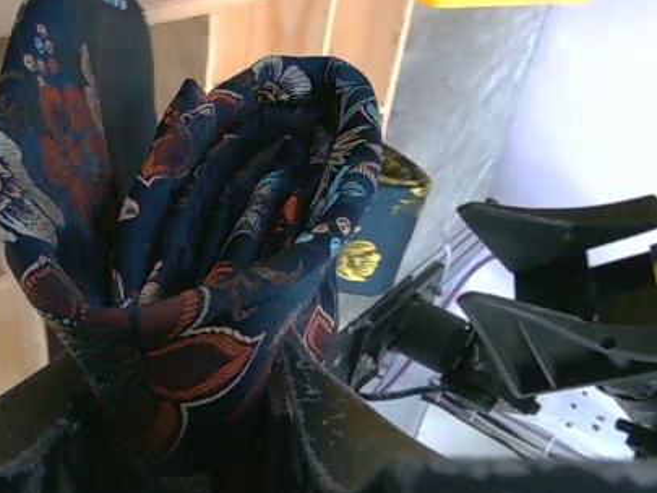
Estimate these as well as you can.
Which one is deeper in the image, the surface at (x=396, y=394) or the surface at (x=145, y=321)?
a: the surface at (x=396, y=394)
b: the surface at (x=145, y=321)
a: the surface at (x=396, y=394)
Estimate the distance that separates the surface at (x=347, y=0) and the surface at (x=396, y=394).
a: 513 mm
b: 910 mm
a: 513 mm
Let me know the depth of the surface at (x=161, y=432).
a: 98 mm
b: 53 mm
a: 98 mm
Relative to the camera, is the surface at (x=30, y=143) nearer than the surface at (x=347, y=0)?
a: No
b: Yes
b: Yes
what depth is the surface at (x=446, y=270) at
a: 394 mm
b: 857 mm
b: 857 mm
Range to the surface at (x=472, y=206)?
a: 756 mm
b: 465 mm
b: 465 mm
